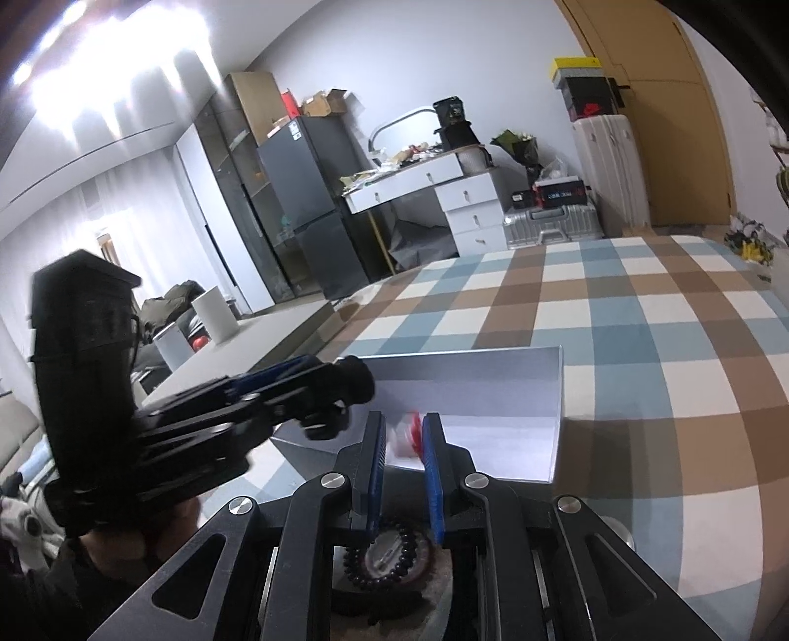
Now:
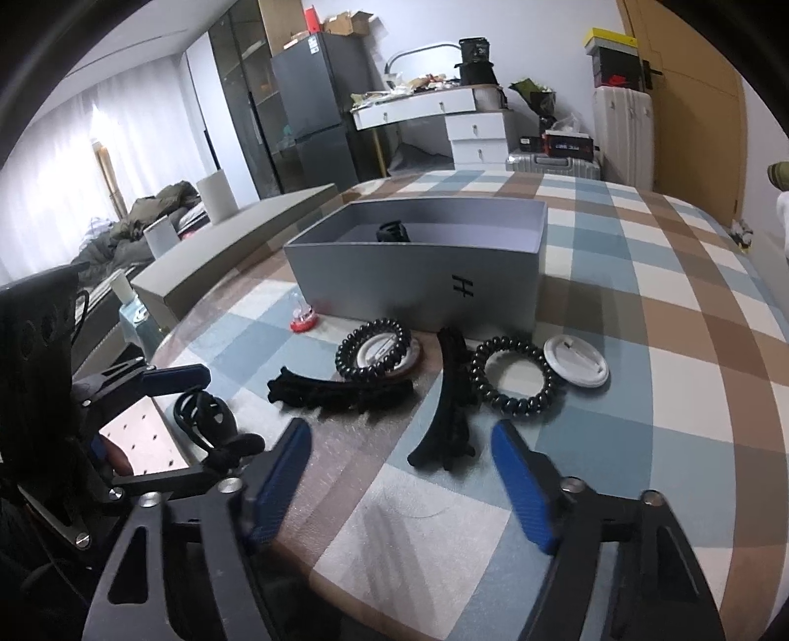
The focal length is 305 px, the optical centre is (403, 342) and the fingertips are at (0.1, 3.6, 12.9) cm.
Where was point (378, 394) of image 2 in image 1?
[388, 610]
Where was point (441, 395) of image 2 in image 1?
[452, 605]
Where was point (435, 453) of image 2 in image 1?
out of view
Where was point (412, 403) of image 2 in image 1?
[422, 614]
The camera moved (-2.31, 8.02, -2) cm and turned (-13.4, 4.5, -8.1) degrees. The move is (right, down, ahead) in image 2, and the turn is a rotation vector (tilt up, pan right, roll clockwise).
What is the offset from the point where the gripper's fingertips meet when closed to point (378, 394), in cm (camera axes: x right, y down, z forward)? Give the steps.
Same point in image 1: (388, 610)
Lens distortion: too large to triangulate
Estimated depth ≈ 16.2 cm
Right of the camera = (x - centre x) × depth / focal length = (378 - 403) × 16.2 / 305 = -1.3 cm
Down from the camera = (y - centre y) × depth / focal length = (394 - 342) × 16.2 / 305 = 2.8 cm
From the fingertips = (right, down, depth) - fingertips = (-1.3, 2.8, 16.2) - (0.1, 3.6, 12.9) = (-1.4, -0.8, 3.3) cm
Between the fingers? no
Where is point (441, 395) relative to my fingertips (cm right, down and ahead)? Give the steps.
Same point in image 1: (452, 605)
Lens distortion: too large to triangulate
Estimated depth ≈ 15.3 cm
Right of the camera = (x - centre x) × depth / focal length = (441 - 403) × 15.3 / 305 = 1.9 cm
Down from the camera = (y - centre y) × depth / focal length = (395 - 342) × 15.3 / 305 = 2.7 cm
From the fingertips = (right, down, depth) - fingertips = (1.9, 2.7, 15.3) - (0.1, 3.6, 12.9) = (1.8, -0.9, 2.4) cm
Between the fingers? no
